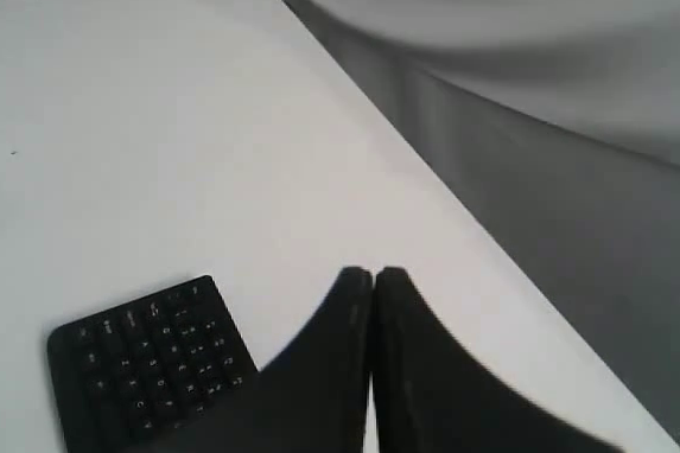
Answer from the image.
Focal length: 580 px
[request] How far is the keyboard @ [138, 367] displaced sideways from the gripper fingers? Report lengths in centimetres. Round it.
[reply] Roughly 18 cm left for the keyboard @ [138, 367].
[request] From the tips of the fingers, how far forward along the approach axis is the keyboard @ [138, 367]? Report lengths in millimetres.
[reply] Roughly 296 mm ahead of the tips.
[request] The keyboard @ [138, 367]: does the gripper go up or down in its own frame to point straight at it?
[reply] The gripper should go down.
